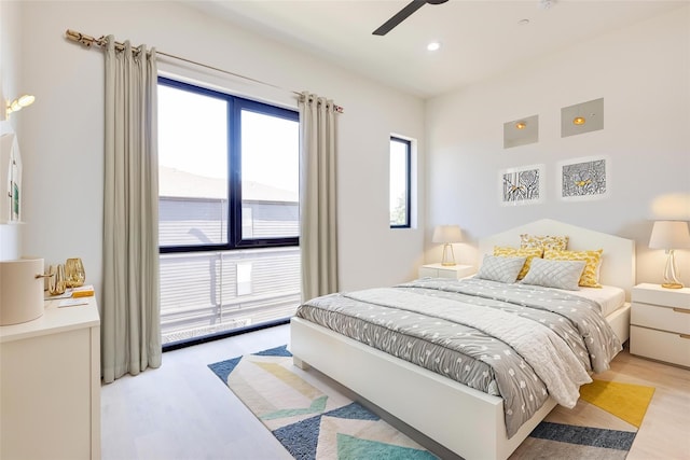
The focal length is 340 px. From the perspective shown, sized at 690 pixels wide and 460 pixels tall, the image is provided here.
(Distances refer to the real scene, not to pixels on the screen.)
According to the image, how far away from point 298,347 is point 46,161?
2163 mm

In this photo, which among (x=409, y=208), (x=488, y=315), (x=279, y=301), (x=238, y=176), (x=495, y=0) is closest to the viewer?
(x=488, y=315)

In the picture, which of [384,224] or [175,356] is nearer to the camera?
[175,356]

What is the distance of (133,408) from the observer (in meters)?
2.06

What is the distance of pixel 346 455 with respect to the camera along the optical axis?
5.40 ft

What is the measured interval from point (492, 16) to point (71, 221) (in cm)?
371

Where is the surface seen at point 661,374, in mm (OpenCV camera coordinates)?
(2366, 1080, 2523)

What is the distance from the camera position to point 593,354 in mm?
2092

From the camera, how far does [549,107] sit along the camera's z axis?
370cm

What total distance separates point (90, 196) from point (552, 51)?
4523 mm

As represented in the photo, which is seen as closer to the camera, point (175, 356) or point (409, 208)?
point (175, 356)

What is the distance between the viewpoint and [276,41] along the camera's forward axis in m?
3.39

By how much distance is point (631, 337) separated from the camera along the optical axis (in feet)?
9.42

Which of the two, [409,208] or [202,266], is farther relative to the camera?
[409,208]

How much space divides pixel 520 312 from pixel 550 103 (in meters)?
2.73

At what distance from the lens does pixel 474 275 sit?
153 inches

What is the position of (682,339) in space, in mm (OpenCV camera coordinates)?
(2606, 848, 2602)

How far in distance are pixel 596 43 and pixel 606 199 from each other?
155 cm

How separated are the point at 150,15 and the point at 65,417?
285 cm

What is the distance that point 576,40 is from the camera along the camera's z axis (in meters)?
3.37

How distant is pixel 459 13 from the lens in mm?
2873

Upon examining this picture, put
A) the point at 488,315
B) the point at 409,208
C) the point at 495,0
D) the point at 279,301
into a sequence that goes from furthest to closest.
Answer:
the point at 409,208 → the point at 279,301 → the point at 495,0 → the point at 488,315

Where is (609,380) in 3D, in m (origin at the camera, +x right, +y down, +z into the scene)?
(1.89, 1.08, 2.41)
